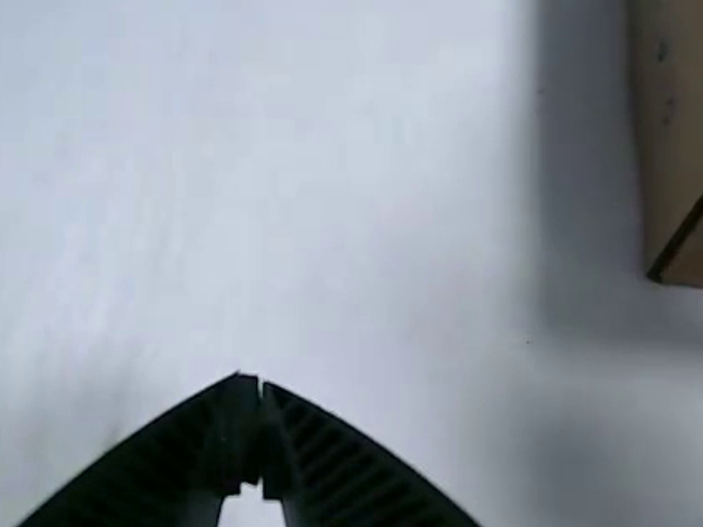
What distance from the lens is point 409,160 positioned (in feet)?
0.763

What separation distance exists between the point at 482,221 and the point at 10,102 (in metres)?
0.158

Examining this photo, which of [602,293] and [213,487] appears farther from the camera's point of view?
[602,293]

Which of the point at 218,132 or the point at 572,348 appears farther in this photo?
the point at 218,132

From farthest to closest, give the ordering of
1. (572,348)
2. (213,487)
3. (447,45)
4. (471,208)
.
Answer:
(447,45), (471,208), (572,348), (213,487)

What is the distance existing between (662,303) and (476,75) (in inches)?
3.75

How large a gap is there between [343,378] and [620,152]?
11.3 cm

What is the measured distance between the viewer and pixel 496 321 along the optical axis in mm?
203

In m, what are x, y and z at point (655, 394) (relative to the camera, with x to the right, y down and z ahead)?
(0.075, 0.033, 0.193)

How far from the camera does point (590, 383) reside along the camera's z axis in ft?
0.637

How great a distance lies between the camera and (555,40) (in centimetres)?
26.2

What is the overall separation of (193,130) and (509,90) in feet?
0.338

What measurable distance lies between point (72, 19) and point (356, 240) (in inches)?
5.44

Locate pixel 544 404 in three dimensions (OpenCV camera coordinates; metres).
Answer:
(0.048, 0.035, 0.190)

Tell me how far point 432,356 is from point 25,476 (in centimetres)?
10.6

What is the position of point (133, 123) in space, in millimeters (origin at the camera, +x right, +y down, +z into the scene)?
(-70, -45, 239)

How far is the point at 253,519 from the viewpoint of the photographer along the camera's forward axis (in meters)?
0.172

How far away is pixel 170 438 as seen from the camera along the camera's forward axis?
0.365 feet

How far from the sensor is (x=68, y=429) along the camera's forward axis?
18.3cm

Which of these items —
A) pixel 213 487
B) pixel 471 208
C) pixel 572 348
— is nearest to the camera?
pixel 213 487

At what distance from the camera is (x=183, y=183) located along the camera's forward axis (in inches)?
8.88

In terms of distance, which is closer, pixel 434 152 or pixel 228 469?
pixel 228 469

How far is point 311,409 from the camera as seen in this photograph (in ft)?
0.399
